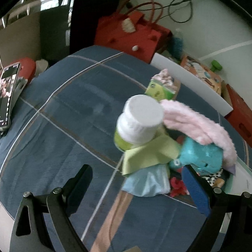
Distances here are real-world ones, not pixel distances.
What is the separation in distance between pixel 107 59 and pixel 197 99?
13.00 inches

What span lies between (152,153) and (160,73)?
10.09 inches

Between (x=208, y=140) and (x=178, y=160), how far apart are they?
0.058 meters

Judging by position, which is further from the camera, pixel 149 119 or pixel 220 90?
pixel 220 90

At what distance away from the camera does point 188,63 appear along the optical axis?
1.443 feet

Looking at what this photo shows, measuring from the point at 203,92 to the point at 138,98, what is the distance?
38.8 cm

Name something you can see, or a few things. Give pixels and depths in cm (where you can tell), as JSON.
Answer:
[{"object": "teal pouch", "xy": [202, 155], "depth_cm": 14.5}, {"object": "phone", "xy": [5, 95]}, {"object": "green pack", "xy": [158, 91], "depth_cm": 26.8}, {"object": "white-capped bottle", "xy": [139, 120], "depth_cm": 13.2}, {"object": "light blue cloth", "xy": [148, 182], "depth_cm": 17.2}, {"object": "green cloth", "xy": [148, 155], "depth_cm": 17.7}]

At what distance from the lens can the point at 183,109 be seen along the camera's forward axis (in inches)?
7.06

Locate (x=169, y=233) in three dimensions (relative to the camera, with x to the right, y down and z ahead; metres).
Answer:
(0.075, 0.197, 0.141)

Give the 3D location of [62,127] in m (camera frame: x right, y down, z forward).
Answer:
(-0.121, 0.002, 0.205)

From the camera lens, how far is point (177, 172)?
0.685 ft

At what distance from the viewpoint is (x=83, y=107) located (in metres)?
0.235

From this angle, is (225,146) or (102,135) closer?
(225,146)

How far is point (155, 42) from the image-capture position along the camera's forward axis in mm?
354

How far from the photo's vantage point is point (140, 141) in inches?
6.32

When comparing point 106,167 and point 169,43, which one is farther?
point 169,43

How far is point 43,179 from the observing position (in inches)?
5.93

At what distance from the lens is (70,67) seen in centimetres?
28.8
